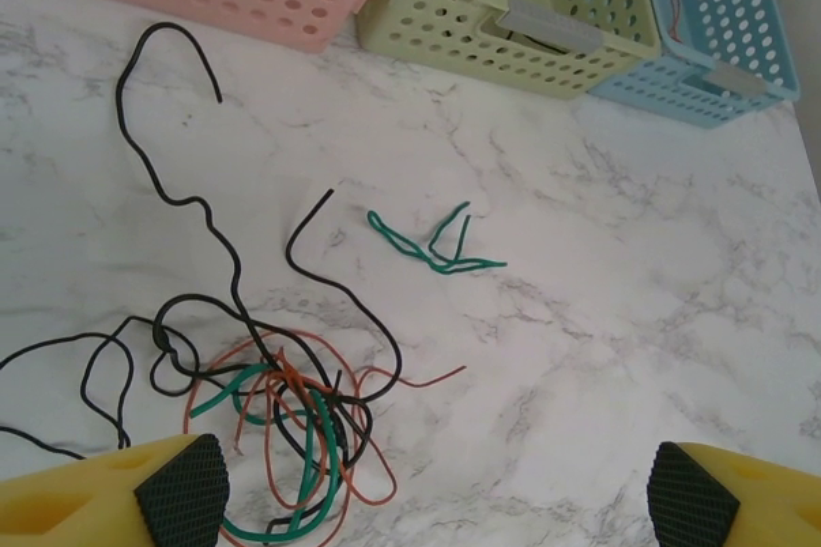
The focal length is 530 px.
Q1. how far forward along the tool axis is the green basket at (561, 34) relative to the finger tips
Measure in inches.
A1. 11.8 in

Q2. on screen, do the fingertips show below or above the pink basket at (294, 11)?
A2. below

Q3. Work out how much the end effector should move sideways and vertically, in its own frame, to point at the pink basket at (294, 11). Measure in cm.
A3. left by 8.1 cm, up by 7.1 cm

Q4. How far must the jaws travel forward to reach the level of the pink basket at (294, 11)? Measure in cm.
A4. 25.6 cm

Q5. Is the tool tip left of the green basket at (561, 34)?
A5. yep

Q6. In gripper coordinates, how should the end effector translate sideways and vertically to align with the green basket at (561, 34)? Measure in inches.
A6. right by 2.9 in, up by 2.3 in

